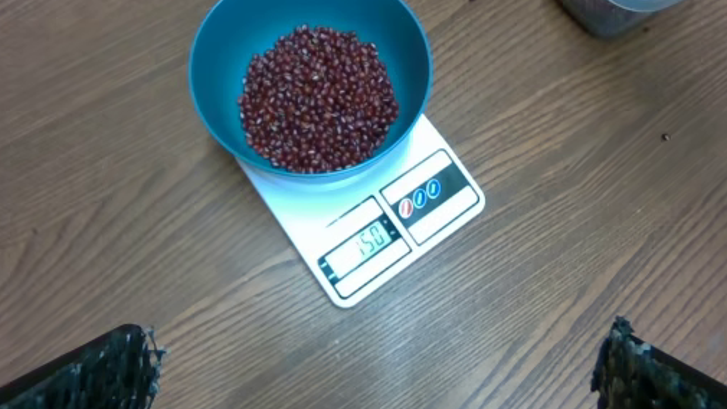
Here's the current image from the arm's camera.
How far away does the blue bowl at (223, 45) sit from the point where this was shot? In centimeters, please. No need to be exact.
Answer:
The depth is 35 cm.
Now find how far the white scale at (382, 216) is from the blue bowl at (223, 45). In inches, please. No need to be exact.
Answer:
~7 in
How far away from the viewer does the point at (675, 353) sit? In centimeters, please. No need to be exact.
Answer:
37 cm.
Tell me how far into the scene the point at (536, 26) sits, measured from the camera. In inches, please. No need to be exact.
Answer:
Looks like 18 in.
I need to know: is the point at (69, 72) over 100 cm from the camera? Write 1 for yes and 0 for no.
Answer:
0
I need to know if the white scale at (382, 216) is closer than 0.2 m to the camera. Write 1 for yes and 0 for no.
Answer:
0
